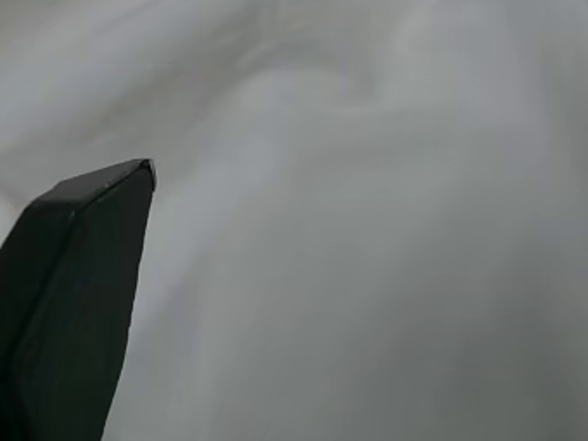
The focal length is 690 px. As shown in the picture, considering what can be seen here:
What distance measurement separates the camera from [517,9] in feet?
0.596

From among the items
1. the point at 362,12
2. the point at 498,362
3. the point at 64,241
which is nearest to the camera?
the point at 64,241

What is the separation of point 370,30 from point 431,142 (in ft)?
0.129

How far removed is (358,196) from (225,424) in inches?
2.37

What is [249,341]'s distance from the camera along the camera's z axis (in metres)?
0.155

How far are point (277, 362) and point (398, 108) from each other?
0.233ft

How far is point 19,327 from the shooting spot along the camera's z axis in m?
0.064

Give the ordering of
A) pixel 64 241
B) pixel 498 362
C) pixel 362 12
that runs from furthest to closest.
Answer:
pixel 362 12 → pixel 498 362 → pixel 64 241

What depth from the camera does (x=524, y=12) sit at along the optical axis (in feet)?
0.594

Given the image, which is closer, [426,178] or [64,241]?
[64,241]

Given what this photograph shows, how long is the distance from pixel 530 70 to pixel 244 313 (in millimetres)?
96

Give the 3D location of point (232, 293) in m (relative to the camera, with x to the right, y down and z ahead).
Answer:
(-0.014, 0.016, 0.160)

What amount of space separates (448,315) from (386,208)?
0.030 m

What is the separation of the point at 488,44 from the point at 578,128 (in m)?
0.034

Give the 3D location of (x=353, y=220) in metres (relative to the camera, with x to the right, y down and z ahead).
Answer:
(0.014, 0.000, 0.164)

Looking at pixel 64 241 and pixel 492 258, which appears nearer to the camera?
pixel 64 241

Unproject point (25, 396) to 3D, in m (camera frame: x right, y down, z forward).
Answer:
(-0.024, 0.016, 0.064)

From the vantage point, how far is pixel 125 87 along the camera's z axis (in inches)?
6.88

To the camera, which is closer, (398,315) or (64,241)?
(64,241)

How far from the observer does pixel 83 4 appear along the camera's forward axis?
0.186 meters

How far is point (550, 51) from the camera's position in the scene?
175mm

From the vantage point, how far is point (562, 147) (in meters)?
0.163

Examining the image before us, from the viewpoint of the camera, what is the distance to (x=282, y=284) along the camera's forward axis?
160 mm
